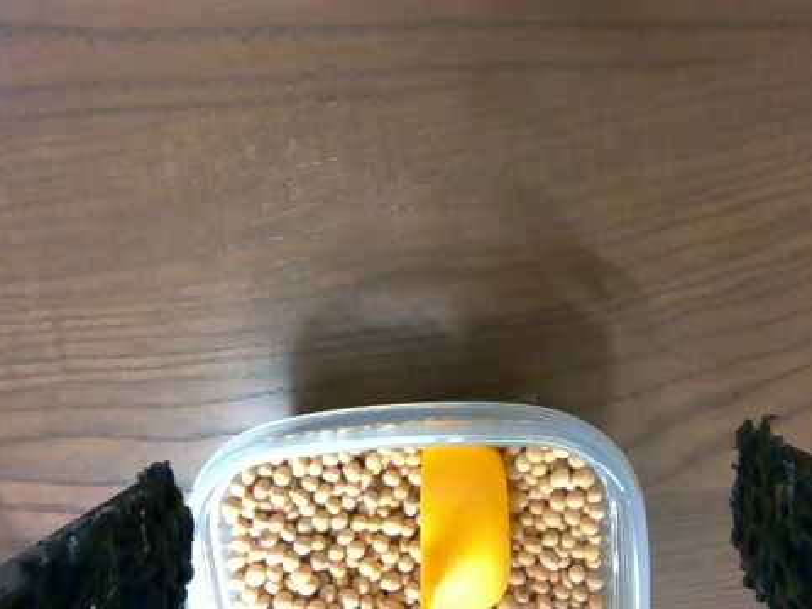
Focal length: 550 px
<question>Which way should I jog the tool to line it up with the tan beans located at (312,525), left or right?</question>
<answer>I'm going with left.</answer>
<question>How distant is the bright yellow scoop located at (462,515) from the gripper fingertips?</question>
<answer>About 10 cm.</answer>
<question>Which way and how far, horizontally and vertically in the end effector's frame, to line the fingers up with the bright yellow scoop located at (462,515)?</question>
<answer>You'd move 1 cm right and 7 cm down.</answer>
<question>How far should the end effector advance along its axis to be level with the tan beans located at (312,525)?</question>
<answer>About 8 cm, forward only.</answer>
